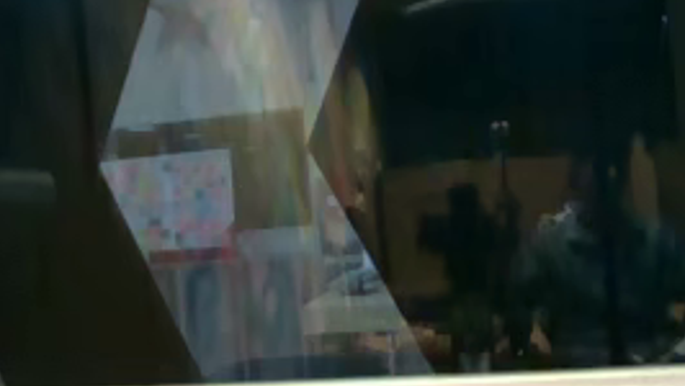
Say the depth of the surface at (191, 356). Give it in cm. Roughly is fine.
The depth is 76 centimetres.
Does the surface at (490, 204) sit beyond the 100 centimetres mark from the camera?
no
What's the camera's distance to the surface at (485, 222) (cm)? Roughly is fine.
About 73 centimetres.
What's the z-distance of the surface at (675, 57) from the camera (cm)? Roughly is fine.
Somewhere near 71 centimetres.
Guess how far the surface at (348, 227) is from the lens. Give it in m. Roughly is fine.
About 0.75 metres from the camera.
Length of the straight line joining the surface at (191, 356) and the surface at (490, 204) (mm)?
~302 millimetres
